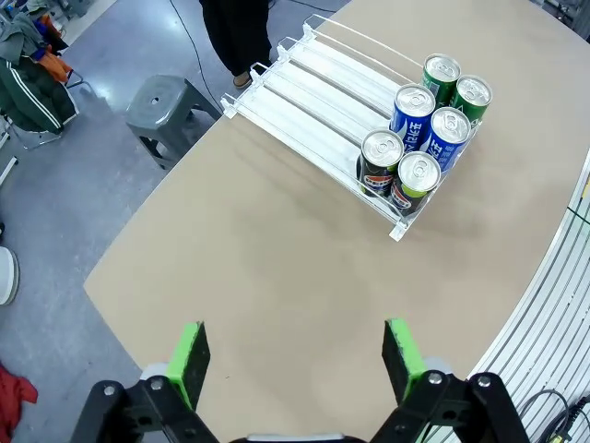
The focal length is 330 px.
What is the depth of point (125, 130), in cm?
174.5
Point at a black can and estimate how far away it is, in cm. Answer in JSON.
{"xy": [382, 151], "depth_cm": 38.6}
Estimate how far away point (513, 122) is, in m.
0.49
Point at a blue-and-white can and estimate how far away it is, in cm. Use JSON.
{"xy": [415, 103], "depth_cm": 37.7}
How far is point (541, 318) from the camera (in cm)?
52.0
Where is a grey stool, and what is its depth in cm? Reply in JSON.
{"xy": [162, 103], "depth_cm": 120.3}
